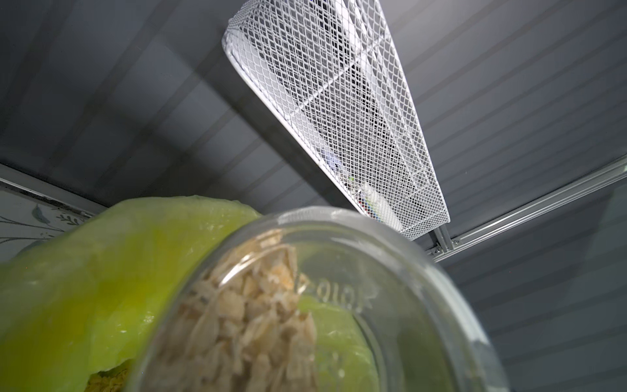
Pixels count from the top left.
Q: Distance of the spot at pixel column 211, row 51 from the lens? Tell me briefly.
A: 10.3 in from the camera.
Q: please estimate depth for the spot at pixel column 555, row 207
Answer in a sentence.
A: The spot at pixel column 555, row 207 sits about 23.9 in away.
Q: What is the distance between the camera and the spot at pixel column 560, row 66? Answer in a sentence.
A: That's 13.7 in.
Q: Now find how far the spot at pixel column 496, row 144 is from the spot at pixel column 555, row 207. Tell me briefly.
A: ~14.5 in
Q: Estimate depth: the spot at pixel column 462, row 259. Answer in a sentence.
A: It's about 26.9 in away.
